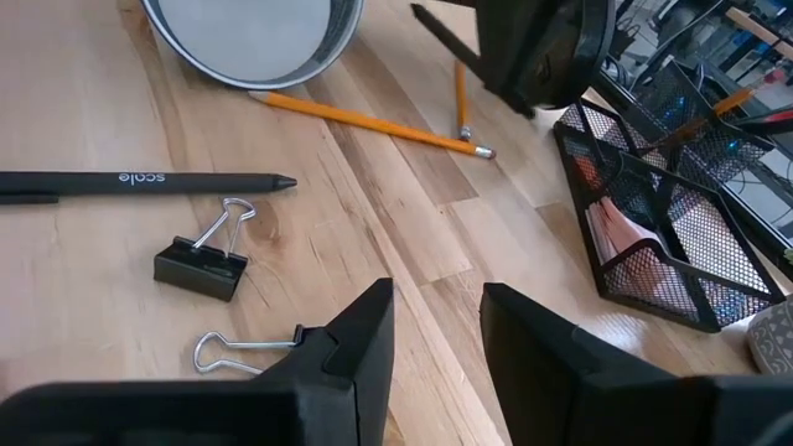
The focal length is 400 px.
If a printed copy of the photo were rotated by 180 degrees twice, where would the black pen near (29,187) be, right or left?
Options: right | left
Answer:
left
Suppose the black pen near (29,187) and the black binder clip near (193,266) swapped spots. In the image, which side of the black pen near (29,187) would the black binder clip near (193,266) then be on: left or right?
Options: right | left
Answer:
left
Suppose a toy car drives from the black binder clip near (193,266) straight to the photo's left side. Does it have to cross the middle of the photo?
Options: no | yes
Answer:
no
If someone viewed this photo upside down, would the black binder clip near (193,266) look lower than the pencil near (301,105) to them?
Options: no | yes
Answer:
no
